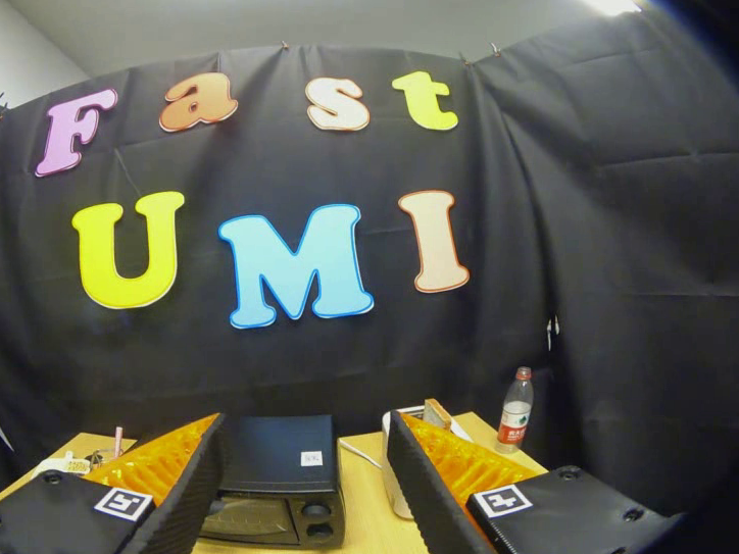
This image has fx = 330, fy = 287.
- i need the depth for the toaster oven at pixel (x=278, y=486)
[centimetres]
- Approximately 30.5 cm.
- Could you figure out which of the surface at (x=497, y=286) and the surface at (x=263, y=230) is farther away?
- The surface at (x=497, y=286).
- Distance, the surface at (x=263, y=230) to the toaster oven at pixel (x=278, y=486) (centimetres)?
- Approximately 58.5 cm.
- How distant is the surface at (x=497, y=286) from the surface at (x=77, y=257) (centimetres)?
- Approximately 110.3 cm.
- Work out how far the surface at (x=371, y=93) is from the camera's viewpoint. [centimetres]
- Approximately 77.6 cm.
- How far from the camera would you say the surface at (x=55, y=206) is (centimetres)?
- Approximately 53.7 cm.
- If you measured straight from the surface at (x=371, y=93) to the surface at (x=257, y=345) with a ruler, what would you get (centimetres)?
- Approximately 81.1 cm.
